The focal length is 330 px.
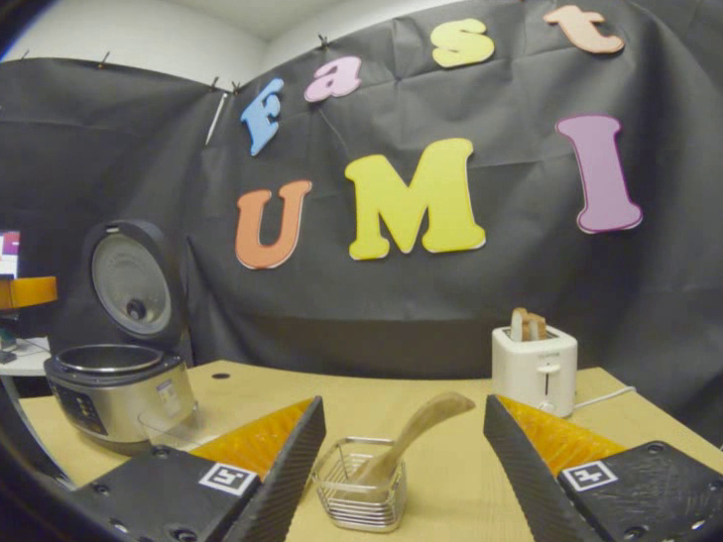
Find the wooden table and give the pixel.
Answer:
[461, 530]

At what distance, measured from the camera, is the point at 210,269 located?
3.726ft

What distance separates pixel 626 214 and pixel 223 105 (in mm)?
1783

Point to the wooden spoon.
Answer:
(417,426)

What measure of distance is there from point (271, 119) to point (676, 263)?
1433mm

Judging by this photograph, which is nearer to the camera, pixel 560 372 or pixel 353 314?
pixel 560 372

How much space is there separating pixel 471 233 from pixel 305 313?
51.0 centimetres

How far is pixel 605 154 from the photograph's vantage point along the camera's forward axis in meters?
0.517

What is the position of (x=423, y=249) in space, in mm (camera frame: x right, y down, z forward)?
(144, -59, 743)

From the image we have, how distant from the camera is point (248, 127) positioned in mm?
1245

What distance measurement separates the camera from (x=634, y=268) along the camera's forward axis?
511 mm

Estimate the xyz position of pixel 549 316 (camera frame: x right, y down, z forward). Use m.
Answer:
(0.402, 0.108, 0.612)

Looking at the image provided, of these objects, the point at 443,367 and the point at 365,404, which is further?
the point at 443,367

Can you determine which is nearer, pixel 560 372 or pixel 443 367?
pixel 560 372

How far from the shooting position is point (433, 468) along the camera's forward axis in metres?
0.362

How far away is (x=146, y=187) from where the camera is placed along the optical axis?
1139 millimetres

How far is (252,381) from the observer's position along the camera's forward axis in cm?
83.3

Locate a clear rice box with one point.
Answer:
[169, 424]

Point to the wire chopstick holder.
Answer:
[362,490]

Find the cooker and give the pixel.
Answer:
[119, 391]

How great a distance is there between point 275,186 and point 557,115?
0.893 meters

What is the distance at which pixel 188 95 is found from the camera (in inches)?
49.99
